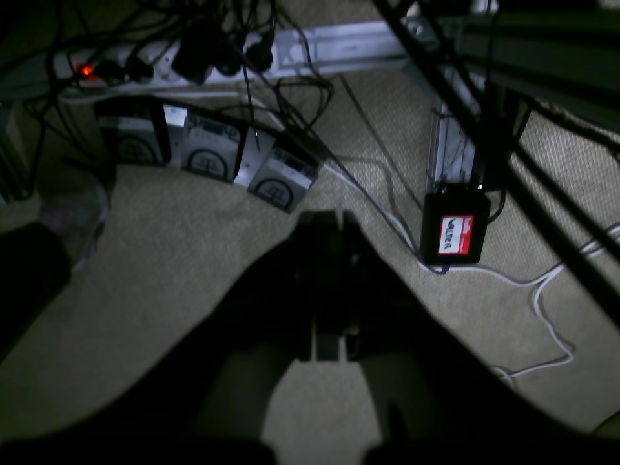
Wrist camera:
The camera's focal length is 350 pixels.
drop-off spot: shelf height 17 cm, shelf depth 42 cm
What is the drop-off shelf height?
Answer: The drop-off shelf height is 17 cm.
So how far is the spot at pixel <307, 81> from the spot at pixel <124, 380>, in centimetres?
Answer: The straight-line distance between the spot at pixel <307, 81> and the spot at pixel <124, 380> is 89.4 cm.
Tell me how far it is between the red name sticker near <454, 233> and the power strip near <174, 61>. Answer in centimetres.
Answer: Measured in 3D, the distance from the red name sticker near <454, 233> to the power strip near <174, 61> is 48.6 cm.
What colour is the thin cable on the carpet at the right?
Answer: White
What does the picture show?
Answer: A dim view down at a carpeted floor with cables, plugs and small dark devices, and a dark blurry gripper in the foreground.
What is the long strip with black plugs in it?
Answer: A power strip
